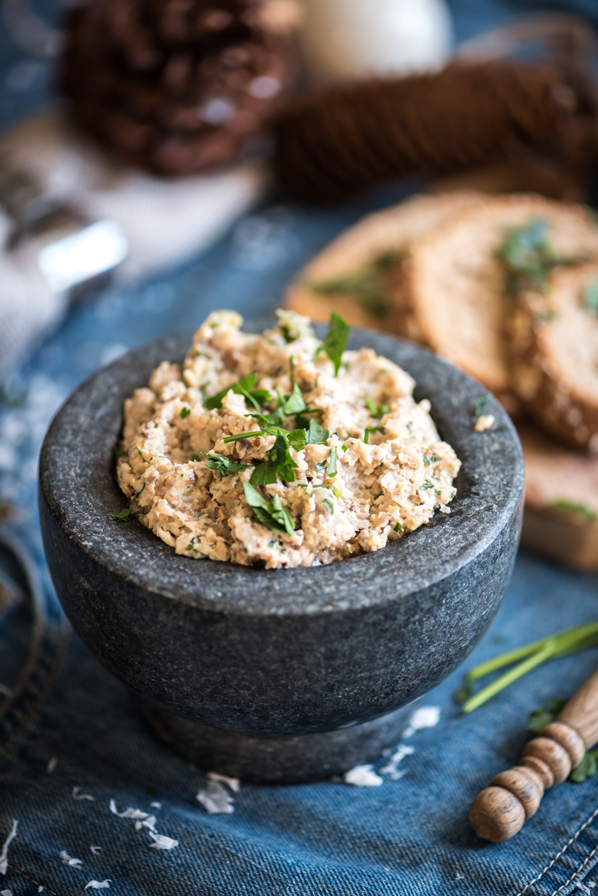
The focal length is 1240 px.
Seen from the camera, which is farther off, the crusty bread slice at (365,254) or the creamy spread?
the crusty bread slice

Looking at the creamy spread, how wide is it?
3.5 inches

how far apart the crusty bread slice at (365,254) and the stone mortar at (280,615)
10.5 inches

